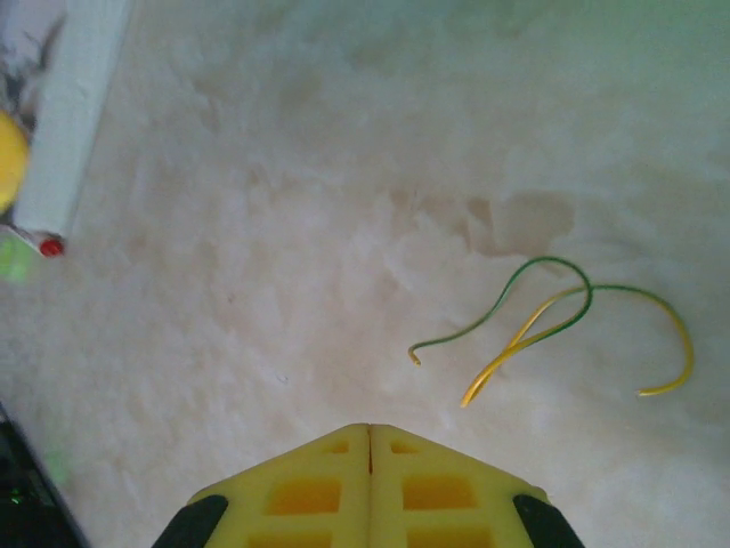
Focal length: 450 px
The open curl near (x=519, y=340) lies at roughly 15.7 centimeters from the camera.
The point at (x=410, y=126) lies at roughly 19.3 centimeters from the camera.
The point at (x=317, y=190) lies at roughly 21.9 centimeters from the camera.
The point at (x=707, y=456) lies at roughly 12.4 centimeters from the camera.
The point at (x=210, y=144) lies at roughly 27.4 centimeters from the camera.
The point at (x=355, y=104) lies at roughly 21.2 centimeters from the camera.
